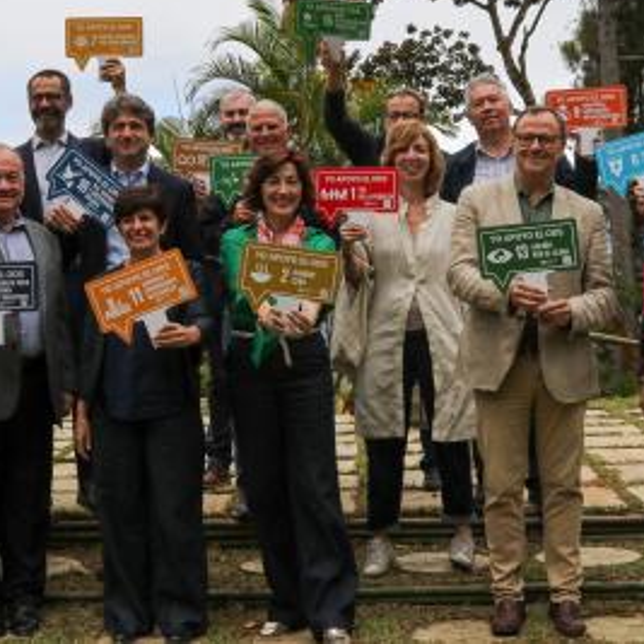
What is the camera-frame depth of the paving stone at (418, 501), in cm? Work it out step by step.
Edge pixels: (401, 502), (441, 502)
Real size across the view ~ 18.2 cm
Apparent size = 441 - 401 = 40 px
Focal length ~ 1230 px
Distance from the camera = focal length * real size / apparent size = 1230 * 18.2 / 40 = 559.6 cm
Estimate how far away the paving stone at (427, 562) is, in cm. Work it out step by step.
Edge pixels: (396, 562), (451, 562)
Real size across the view ~ 22.0 cm
Apparent size = 451 - 396 = 55 px
Distance from the camera = focal length * real size / apparent size = 1230 * 22.0 / 55 = 492.0 cm
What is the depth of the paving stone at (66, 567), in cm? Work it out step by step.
Edge pixels: (47, 570), (91, 570)
Real size across the view ~ 18.3 cm
Apparent size = 91 - 47 = 44 px
Distance from the camera = focal length * real size / apparent size = 1230 * 18.3 / 44 = 511.6 cm
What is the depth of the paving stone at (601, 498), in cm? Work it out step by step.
Edge pixels: (582, 502), (627, 504)
Real size across the view ~ 20.3 cm
Apparent size = sqrt((627 - 582)**2 + (504 - 502)**2) = 45 px
Distance from the camera = focal length * real size / apparent size = 1230 * 20.3 / 45 = 554.9 cm
